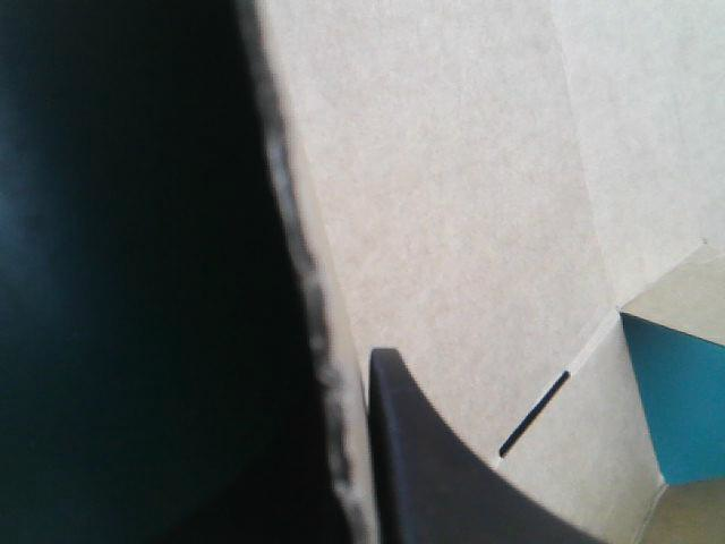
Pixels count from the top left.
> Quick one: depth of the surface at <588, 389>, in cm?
28.1
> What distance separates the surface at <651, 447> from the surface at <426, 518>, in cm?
31.0
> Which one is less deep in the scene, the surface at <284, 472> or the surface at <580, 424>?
surface at <284, 472>
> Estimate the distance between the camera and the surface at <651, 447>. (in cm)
31.6
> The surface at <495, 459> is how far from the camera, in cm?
24.2
